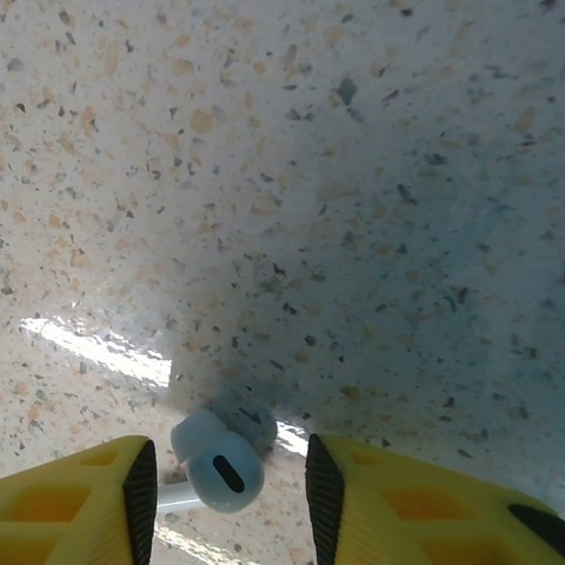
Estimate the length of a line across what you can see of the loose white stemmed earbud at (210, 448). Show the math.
Physical span ≈ 1.9 cm
Edge pixels: (210, 412), (210, 507)
Apparent span = 507 − 412 = 95 px
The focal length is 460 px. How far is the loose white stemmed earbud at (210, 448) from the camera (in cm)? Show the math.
Distance = focal length × physical span ÷ apparent span = 460 × 1.9 ÷ 95 = 9.2 cm
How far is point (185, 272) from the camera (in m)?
0.097
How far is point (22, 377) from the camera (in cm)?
11.7
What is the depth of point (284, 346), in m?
0.095
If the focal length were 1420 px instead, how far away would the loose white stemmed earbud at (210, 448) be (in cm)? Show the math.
Distance = focal length × physical span ÷ apparent span = 1420 × 1.9 ÷ 95 = 28.4 cm
